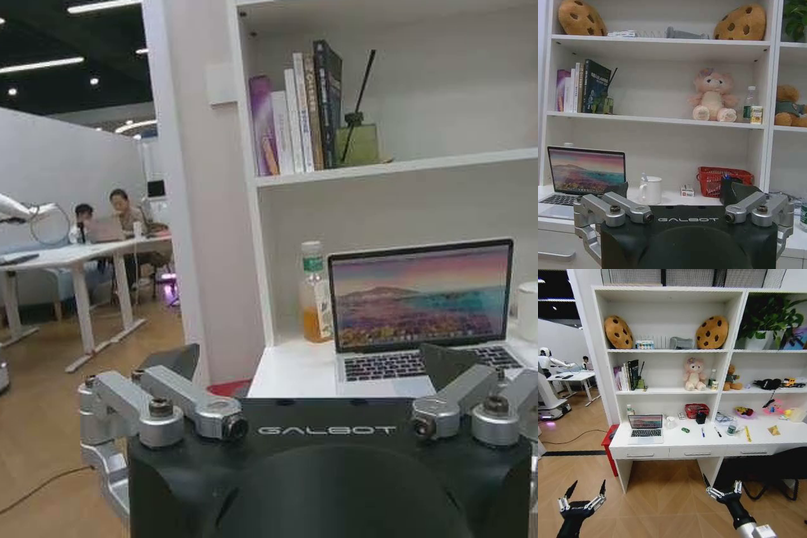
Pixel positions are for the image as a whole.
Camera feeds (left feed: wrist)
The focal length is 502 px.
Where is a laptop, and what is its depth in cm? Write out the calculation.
Location: (424, 309)
Opposite edges: (335, 327), (507, 313)
Span in pixels = √((507 − 335)² + (327 − 313)²) = 173 px
Actual span ≈ 29.6 cm
Distance from the camera = focal length × actual span / span in pixels = 502 × 29.6 / 173 = 85.9 cm
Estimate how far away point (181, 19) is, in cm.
119.9
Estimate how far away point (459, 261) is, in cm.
81.2
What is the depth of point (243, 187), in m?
1.234
